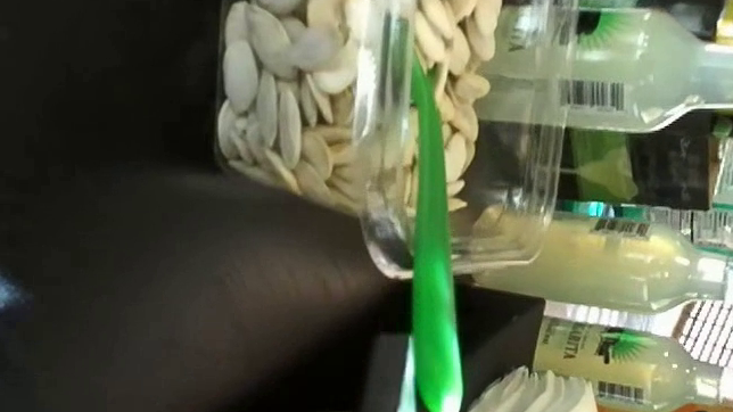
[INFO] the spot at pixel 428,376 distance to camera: 7.2 inches.
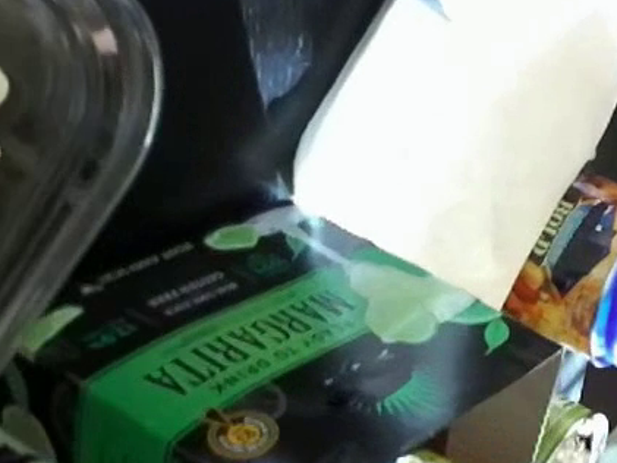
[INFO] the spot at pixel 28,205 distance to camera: 8.2 inches.
